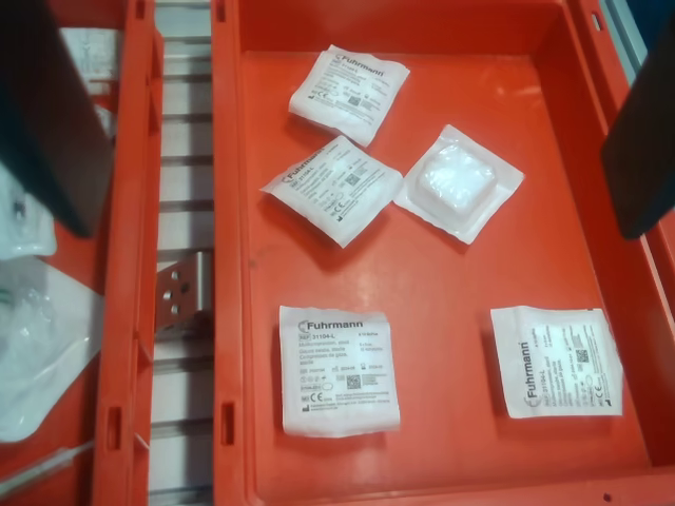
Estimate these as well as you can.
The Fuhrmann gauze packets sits three hundred ninety-seven millimetres from the camera.
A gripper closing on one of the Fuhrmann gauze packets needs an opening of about sixty-nine millimetres.
